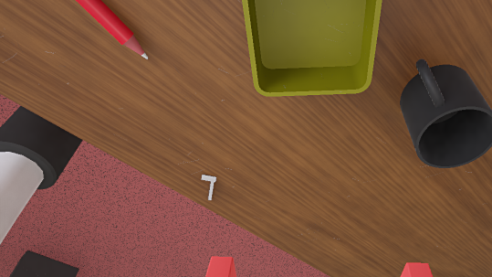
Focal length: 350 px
[request] Exercise: find the lateral displacement from the fingertips to the mug at [453, 129]. A rough figure will do. Write numbers in words.
[reply] right: seven inches
[request] Tell me how much farther the gripper must advance to line up with the mug at [453, 129]. A rough figure will do. Write numbers in words.
[reply] eleven inches
[request] Say how far the tool tip is from the hex key at [211, 185]. A rough figure will do. Write numbers in words.
[reply] fifteen inches
